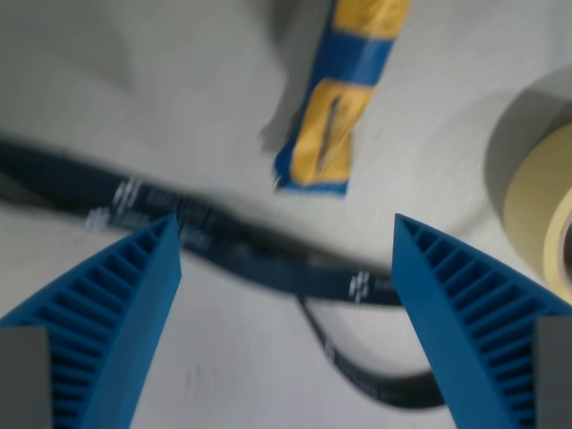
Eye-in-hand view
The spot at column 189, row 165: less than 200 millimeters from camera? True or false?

False.

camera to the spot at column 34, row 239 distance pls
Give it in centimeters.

Approximately 30.0 centimeters.

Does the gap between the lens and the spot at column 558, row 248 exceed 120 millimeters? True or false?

True.

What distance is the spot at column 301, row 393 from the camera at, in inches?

Approximately 13.6 inches.

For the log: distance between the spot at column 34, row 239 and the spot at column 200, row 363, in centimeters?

Approximately 12.1 centimeters.

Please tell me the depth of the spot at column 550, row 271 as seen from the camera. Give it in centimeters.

Approximately 26.1 centimeters.

